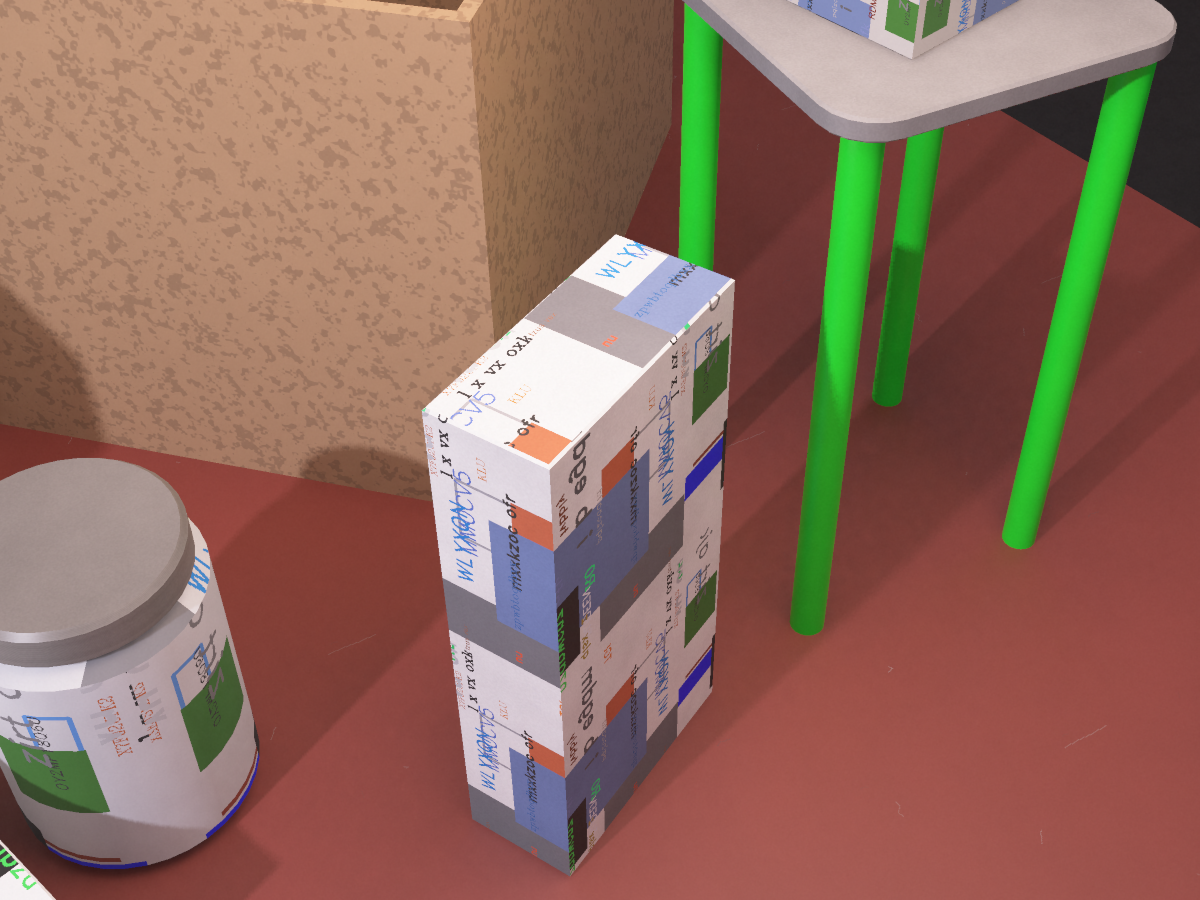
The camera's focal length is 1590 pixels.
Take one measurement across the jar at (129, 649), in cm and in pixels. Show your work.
True size ≈ 13.5 cm
Opposite edges: (129, 463), (129, 867)
Apparent size = 867 − 463 = 404 px
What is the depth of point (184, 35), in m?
0.524
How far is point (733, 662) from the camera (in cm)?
58.9
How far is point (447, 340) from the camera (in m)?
0.588
